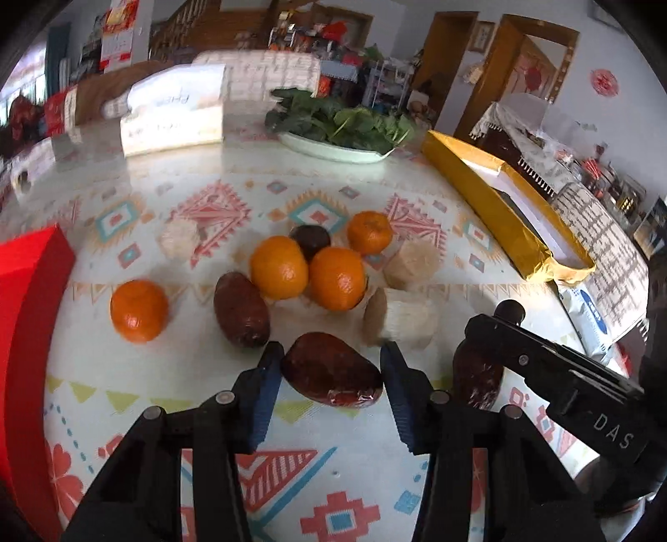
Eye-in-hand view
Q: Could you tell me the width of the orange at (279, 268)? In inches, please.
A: 1.2 inches
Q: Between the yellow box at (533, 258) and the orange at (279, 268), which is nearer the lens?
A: the orange
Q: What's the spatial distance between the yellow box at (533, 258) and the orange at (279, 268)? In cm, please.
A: 25.3 centimetres
